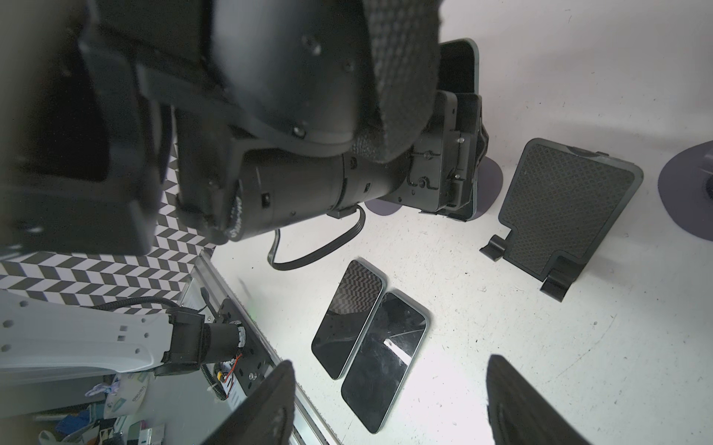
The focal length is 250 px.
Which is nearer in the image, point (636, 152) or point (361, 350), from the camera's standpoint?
point (636, 152)

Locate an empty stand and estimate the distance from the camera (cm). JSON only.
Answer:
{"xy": [567, 215], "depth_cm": 17.3}

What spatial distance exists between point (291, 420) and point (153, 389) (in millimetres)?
796

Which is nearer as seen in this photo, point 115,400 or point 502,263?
point 502,263

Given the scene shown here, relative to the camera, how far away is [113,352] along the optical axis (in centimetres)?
29.2

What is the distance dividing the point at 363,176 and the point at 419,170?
0.143ft

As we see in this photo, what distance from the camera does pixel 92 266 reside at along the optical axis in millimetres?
517

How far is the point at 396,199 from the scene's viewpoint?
0.576 feet

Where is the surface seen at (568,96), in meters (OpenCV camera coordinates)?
(0.207, -0.145, 0.276)

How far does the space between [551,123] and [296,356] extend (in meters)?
0.45

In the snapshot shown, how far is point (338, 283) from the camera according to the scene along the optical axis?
380 mm

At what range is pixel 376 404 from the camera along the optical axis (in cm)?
29.5

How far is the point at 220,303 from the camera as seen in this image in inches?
21.22

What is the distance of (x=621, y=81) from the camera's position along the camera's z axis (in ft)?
0.83

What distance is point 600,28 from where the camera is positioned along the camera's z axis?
0.28 m

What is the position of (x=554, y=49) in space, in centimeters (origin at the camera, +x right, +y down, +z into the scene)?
(20.6, -21.0, 29.8)

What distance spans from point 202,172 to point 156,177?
12 millimetres

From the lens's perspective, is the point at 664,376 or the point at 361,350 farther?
the point at 361,350
